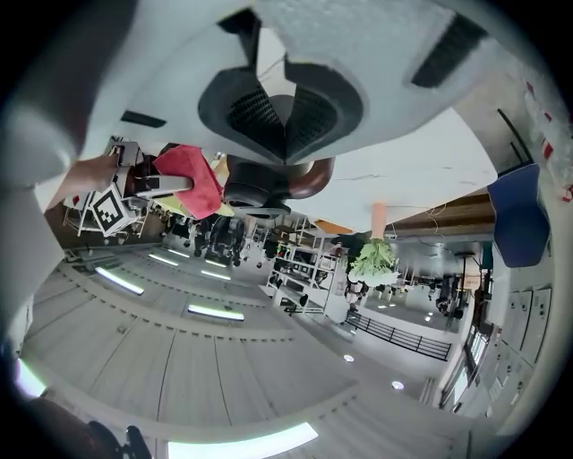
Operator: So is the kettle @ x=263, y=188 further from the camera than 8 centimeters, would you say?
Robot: yes
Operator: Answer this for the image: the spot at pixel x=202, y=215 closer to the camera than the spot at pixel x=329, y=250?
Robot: yes
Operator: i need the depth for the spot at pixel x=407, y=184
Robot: ~29.2 centimeters
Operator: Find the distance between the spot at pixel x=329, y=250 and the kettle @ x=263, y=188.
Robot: ~274.6 centimeters
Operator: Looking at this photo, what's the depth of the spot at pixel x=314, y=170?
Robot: ~13.9 centimeters
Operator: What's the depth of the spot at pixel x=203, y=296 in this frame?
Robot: ~361.7 centimeters
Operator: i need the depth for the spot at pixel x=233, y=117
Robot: ~6.9 centimeters
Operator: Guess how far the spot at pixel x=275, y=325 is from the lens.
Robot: ~334.2 centimeters
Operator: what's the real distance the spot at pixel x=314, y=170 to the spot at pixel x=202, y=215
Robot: ~22.8 centimeters
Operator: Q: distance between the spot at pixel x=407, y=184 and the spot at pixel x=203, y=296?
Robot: ~496.1 centimeters
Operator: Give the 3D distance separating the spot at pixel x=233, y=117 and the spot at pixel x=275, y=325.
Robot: ~427.6 centimeters
